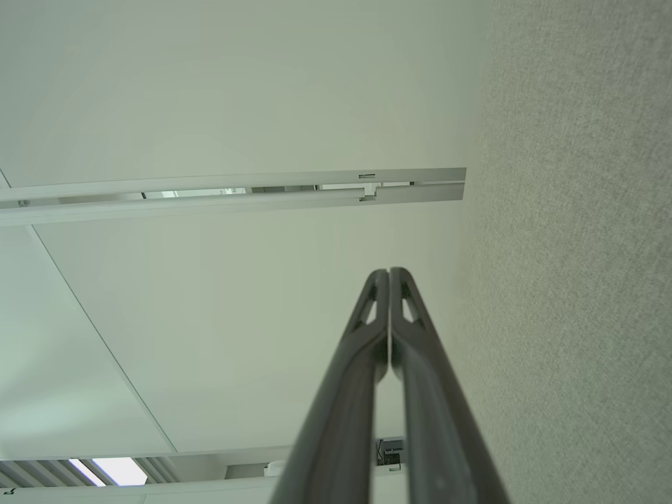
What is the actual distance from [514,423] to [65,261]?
1.04 meters

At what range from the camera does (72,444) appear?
1.36 m

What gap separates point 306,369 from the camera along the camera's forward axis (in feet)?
3.58

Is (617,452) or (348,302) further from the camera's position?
(348,302)

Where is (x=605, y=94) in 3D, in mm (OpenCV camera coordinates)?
(141, -83, 164)

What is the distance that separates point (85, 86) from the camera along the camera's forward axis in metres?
0.69

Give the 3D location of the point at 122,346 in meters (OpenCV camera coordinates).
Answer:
(-0.617, 0.275, 1.072)

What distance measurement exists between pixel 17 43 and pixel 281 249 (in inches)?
24.40

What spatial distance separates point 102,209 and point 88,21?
14.72 inches

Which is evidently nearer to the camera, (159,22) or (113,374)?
(159,22)

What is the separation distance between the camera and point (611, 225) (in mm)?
164

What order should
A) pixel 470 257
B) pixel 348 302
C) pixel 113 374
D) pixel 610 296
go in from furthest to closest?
pixel 113 374 > pixel 348 302 > pixel 470 257 > pixel 610 296

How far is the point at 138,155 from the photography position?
759 millimetres

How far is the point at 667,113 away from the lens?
128 millimetres

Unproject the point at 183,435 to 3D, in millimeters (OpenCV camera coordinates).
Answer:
(-551, 667, 1311)

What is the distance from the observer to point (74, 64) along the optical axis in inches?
26.53

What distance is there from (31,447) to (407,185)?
5.571 feet

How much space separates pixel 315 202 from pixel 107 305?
0.65m

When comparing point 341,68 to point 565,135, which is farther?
point 341,68

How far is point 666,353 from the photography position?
135mm

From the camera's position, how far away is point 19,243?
35.29 inches

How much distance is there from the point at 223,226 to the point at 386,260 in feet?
1.29

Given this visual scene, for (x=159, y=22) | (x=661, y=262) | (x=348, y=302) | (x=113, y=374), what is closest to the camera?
(x=661, y=262)
